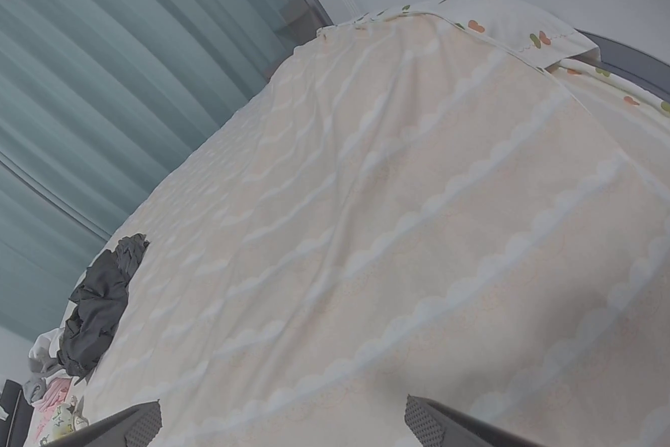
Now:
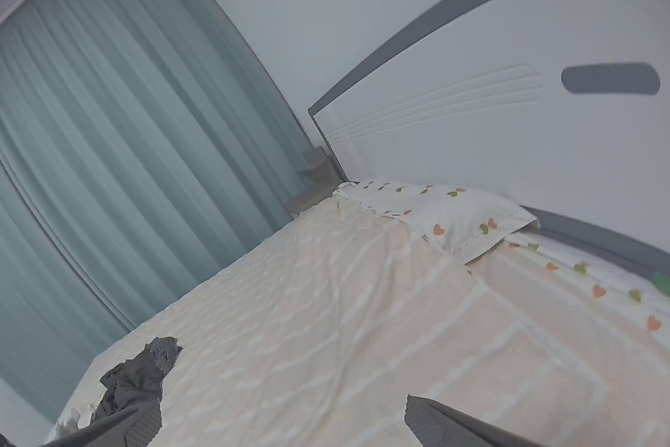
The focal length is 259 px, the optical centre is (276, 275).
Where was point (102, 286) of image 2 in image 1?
[69, 201]
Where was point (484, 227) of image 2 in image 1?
[535, 38]
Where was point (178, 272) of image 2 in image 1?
[153, 170]
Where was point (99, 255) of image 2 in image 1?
[59, 167]
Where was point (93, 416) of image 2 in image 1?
[61, 340]
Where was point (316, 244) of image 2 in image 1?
[297, 79]
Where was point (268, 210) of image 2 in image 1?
[242, 80]
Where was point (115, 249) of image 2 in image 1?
[73, 156]
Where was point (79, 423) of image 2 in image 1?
[50, 352]
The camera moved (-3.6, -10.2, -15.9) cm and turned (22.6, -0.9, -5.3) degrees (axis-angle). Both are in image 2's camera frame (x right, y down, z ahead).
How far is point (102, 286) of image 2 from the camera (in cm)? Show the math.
Match in image 1: (69, 201)
Lens distortion: too large to triangulate
Estimated depth ≈ 159.6 cm
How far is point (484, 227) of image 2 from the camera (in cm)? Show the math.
Match in image 1: (535, 38)
Lens distortion: too large to triangulate
Estimated depth ≈ 42.3 cm
